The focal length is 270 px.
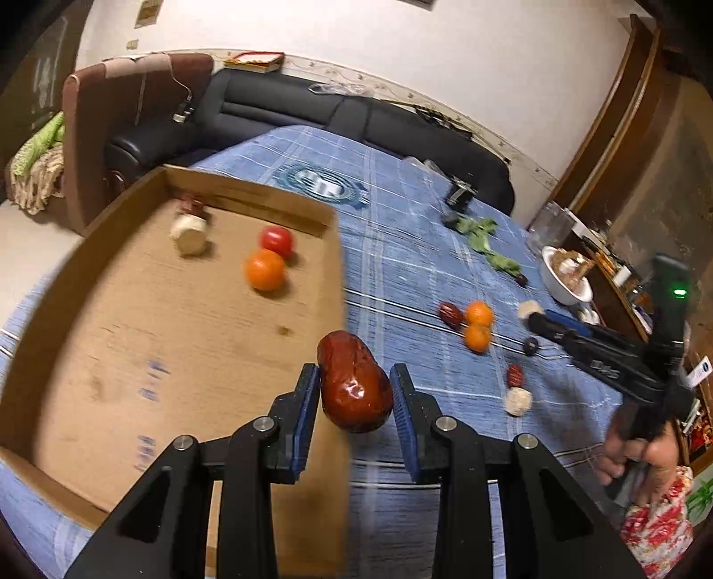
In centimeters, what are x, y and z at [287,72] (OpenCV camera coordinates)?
(-39.4, -132.7, 115.2)

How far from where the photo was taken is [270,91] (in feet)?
3.439

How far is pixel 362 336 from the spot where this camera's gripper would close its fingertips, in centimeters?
9.6

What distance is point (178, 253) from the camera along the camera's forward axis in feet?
0.646

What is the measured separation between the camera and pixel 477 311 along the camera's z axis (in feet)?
0.909

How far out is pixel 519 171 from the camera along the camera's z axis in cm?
133.2

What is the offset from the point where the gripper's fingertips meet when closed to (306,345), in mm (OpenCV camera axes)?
(-35, -1, 66)

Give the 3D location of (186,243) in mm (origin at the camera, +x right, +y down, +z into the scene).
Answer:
(-137, -46, 189)

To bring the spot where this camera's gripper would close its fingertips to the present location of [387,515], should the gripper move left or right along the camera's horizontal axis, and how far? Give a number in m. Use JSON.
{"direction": "right", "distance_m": 0.020}

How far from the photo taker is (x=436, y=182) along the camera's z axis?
2.074ft

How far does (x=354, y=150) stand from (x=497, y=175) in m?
1.024

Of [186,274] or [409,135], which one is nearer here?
[186,274]

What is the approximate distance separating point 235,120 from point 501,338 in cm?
150.7

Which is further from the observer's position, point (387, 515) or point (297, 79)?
point (297, 79)

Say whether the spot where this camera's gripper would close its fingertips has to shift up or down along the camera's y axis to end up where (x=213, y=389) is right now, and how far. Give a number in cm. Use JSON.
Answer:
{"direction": "down", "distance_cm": 2.0}

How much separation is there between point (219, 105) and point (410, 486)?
167.8cm

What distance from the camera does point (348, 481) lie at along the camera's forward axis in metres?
0.110

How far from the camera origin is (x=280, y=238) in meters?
0.228

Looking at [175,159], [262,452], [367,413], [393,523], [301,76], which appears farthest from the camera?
[301,76]

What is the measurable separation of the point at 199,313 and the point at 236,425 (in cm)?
8.3

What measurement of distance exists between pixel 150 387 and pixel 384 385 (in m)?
0.137

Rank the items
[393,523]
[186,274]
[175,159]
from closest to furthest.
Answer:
[393,523], [186,274], [175,159]

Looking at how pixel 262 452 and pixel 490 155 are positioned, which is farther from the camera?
pixel 490 155

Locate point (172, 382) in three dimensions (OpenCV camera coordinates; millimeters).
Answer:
(-111, 50, 134)

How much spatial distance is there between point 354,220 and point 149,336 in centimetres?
27.9

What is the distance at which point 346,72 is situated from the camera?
113.7cm

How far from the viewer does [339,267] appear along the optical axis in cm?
21.8
